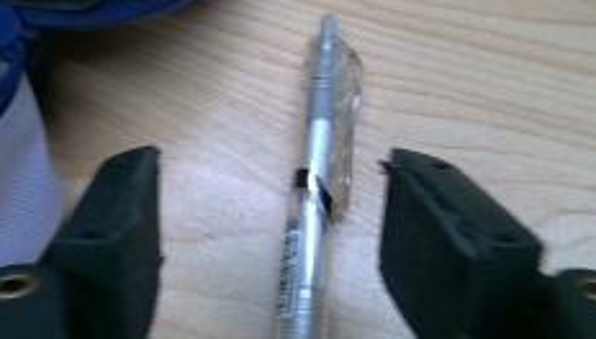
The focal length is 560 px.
please estimate depth for the point at column 289, row 188
Options: 15 cm | 8 cm | 26 cm
15 cm
What's the spatial distance between the point at column 245, row 145 and the point at column 147, row 60?
Options: 4 cm | 2 cm | 7 cm
4 cm
Estimate the camera's range to the point at column 68, row 60.
Options: 16 cm | 10 cm
16 cm
What's the length of the vector from the point at column 438, row 142 to the point at column 68, row 60?
Options: 11 cm | 28 cm | 18 cm | 45 cm
11 cm
Tell me the distance from the camera to the point at column 147, row 60.
Options: 6 cm | 10 cm | 17 cm | 27 cm
17 cm
Compute the norm of the vector from the point at column 289, row 188 to the point at column 181, row 47.
Options: 4 cm | 6 cm
6 cm
How much farther from the camera is the point at column 245, row 145 than the point at column 476, row 288?
Options: 8 cm | 24 cm | 14 cm | 41 cm
8 cm
depth of the point at column 181, row 47
Options: 11 cm | 17 cm
17 cm
